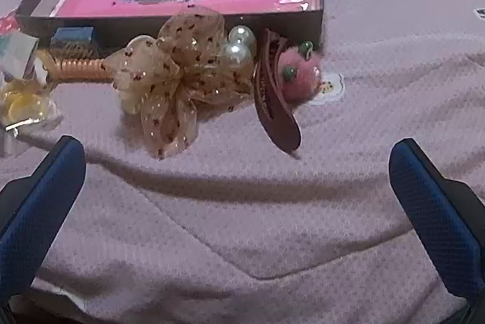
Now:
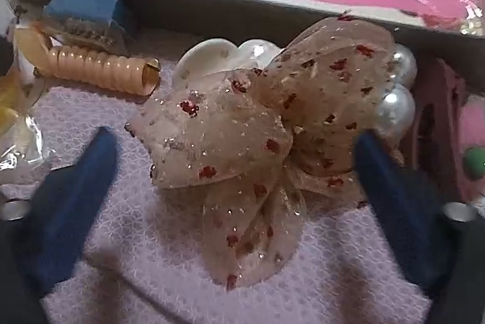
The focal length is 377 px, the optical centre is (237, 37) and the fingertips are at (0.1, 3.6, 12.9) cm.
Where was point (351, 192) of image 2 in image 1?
[221, 100]
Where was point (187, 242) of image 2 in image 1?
[137, 141]
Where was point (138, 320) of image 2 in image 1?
[111, 186]
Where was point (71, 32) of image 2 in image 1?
[68, 49]
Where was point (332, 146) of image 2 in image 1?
[204, 75]
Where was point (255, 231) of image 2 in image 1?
[171, 125]
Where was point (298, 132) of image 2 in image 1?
[185, 70]
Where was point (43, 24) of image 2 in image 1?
[51, 49]
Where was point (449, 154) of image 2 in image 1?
[269, 71]
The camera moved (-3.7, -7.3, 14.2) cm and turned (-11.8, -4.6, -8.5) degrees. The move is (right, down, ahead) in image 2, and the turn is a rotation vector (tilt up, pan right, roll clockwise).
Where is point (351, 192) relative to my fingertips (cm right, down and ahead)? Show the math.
In image 1: (221, 100)
Lens distortion: too large to triangulate
Estimated depth ≈ 13.6 cm
Right of the camera ≈ 4.6 cm
Down from the camera ≈ 6.2 cm
Offset = (right, down, depth) - fingertips = (4.6, 6.2, 13.6) - (0.1, 3.6, 12.9) = (4.5, 2.6, 0.7) cm
Would closing now pinch that exact spot? no
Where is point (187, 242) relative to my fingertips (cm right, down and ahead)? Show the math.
In image 1: (137, 141)
Lens distortion: too large to triangulate
Estimated depth ≈ 13.6 cm
Right of the camera ≈ -2.0 cm
Down from the camera ≈ 8.3 cm
Offset = (right, down, depth) - fingertips = (-2.0, 8.3, 13.6) - (0.1, 3.6, 12.9) = (-2.1, 4.7, 0.7) cm
Would closing now pinch that exact spot? no
